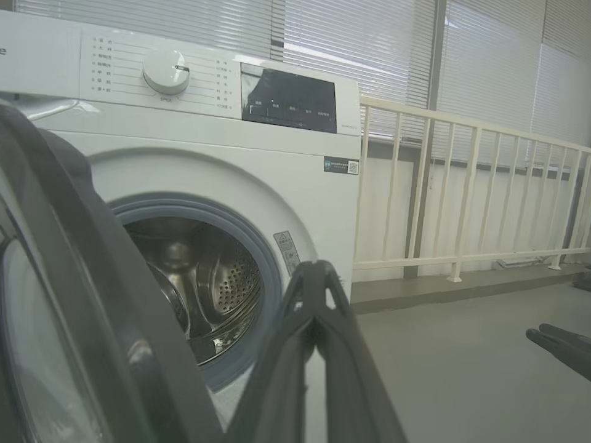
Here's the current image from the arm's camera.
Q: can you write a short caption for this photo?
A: a front-loading washing machine with its door open, seen from a robot's gripper camera.
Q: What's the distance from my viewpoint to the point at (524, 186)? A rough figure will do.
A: About 157 cm.
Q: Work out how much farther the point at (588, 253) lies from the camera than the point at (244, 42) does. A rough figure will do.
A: Something like 68 cm.
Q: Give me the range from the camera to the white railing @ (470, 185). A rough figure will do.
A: The white railing @ (470, 185) sits about 147 cm away.
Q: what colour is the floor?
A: the floor is grey.
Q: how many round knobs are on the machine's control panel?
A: there is one round knob on the panel.
